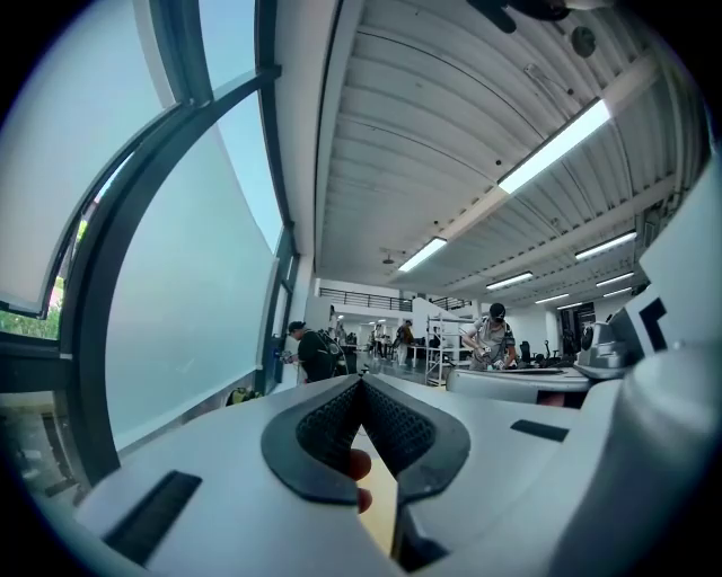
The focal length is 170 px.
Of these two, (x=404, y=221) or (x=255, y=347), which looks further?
(x=404, y=221)

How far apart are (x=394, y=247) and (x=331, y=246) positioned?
3.900ft

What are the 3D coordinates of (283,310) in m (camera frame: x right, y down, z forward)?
(-1.186, 0.277, 2.534)

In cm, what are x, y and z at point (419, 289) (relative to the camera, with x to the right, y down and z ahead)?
(160.6, -10.2, 447.4)

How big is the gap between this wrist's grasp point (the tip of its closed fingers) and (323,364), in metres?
2.049

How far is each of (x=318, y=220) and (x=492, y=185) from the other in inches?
85.85

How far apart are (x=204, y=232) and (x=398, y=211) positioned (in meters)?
2.124

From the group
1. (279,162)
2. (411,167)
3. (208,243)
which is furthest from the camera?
(411,167)

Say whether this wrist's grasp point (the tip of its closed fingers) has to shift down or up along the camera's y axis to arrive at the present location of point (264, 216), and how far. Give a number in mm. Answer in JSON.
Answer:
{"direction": "up", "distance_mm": 760}

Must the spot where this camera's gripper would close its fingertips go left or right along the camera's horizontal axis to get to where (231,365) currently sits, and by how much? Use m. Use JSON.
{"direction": "left", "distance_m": 0.950}

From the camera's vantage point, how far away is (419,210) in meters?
2.058

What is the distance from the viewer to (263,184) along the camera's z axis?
117.8 cm

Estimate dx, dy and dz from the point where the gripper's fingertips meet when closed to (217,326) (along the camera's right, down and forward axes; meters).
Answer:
(-0.867, 0.149, 0.737)

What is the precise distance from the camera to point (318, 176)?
4.877 ft

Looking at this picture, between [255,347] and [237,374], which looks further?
[255,347]

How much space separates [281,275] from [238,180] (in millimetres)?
1249

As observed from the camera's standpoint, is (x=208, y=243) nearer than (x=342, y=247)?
Yes

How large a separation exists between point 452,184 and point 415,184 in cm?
42.1

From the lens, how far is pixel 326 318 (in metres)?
2.819

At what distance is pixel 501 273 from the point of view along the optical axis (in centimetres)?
331.7

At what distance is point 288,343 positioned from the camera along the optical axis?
2.478m

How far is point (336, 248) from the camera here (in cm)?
325.7

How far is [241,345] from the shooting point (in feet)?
3.972

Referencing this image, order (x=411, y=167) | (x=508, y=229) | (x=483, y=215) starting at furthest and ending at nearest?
(x=508, y=229)
(x=483, y=215)
(x=411, y=167)

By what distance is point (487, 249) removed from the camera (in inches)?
105.26

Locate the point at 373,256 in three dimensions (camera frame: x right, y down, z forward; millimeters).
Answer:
(291, -746, 3430)

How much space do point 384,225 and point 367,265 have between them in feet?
4.816
